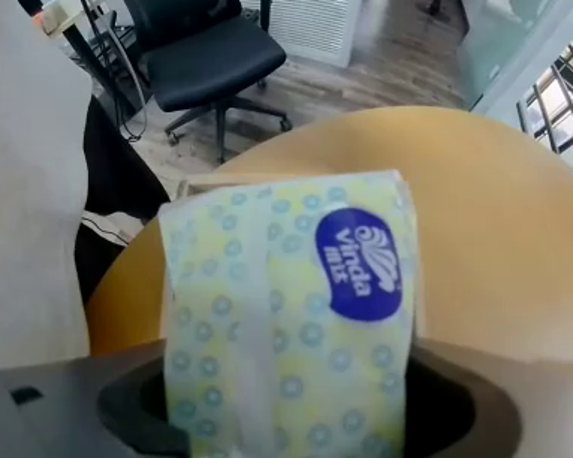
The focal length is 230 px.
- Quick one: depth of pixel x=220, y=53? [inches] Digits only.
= 30.2
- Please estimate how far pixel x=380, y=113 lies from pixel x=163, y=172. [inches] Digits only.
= 49.1
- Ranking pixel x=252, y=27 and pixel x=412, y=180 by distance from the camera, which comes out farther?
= pixel x=252, y=27
